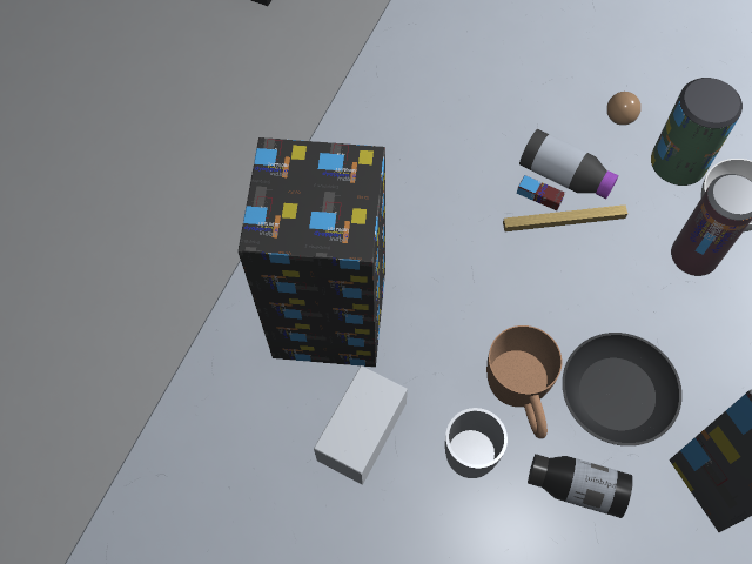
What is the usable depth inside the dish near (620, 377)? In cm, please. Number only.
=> 1.9
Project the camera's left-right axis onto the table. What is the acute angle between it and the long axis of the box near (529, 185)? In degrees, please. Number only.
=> 28
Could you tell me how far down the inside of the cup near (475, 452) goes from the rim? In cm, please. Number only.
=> 5.6
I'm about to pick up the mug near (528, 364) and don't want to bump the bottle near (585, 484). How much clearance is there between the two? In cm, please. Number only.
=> 1.5
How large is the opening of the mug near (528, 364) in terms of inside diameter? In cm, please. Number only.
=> 7.0
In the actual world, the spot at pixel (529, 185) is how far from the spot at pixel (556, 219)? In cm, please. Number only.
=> 5.1
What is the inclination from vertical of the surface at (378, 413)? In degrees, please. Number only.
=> 90
